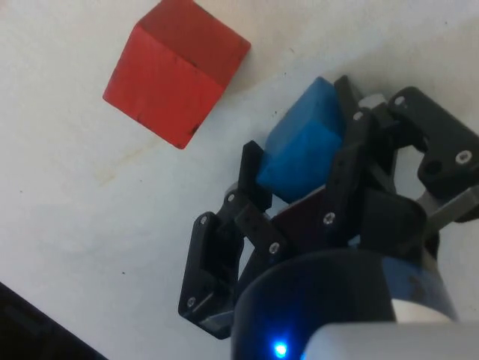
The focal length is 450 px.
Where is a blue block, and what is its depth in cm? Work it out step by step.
Position in the image: (304, 140)
Edges: (281, 198), (328, 82)
Size in the image = sqrt((328 - 281)^2 + (198 - 82)^2) = 125 px
True size ≈ 6.4 cm
Distance = focal length * true size / size in the image = 450 * 6.4 / 125 = 23.0 cm
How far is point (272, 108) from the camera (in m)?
0.271
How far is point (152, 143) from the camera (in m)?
0.314
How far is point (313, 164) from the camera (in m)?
0.219
